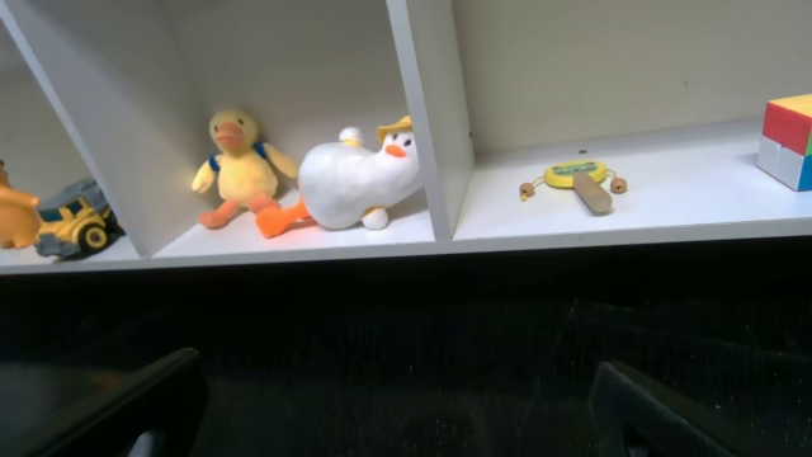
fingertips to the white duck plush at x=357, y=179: 258mm
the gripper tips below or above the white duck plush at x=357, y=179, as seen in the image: below
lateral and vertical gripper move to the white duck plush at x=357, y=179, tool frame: left 43mm, then down 51mm
